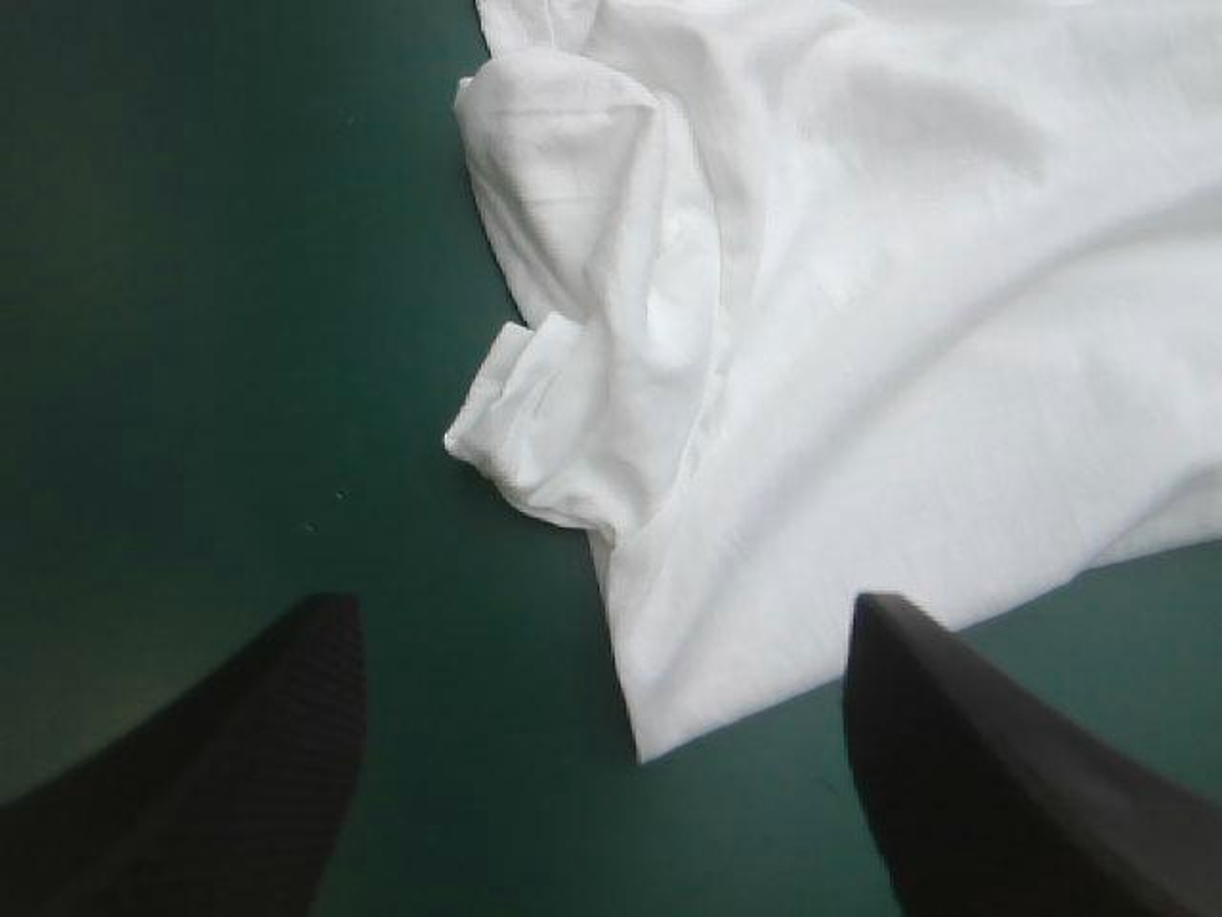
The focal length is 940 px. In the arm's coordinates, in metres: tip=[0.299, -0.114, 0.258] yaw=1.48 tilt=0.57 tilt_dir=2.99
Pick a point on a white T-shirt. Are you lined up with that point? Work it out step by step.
White T-shirt: at (863, 268)
Where the gripper would land: (588, 629)
Error right in the image ≈ 0.094 m
Error up in the image ≈ 0.115 m
Image right, in the arm's axes = (cos(yaw), sin(yaw)) = (cos(1.48), sin(1.48)) = (0.091, 0.996)
Image up, in the arm's axes = (-sin(yaw), cos(yaw)) = (-0.996, 0.091)
Move = error right × image right + error up × image up = 0.094 × (0.091, 0.996) + 0.115 × (-0.996, 0.091) = (-0.106, 0.104) m
Target = tip + move = (0.299, -0.114) + (-0.106, 0.104) = (0.193, -0.010) m
Length of the move = √((-0.106)² + 0.104²) = 0.148 m
Lined up (within 0.02 m)? 0.148 ≥ 0.02, so no
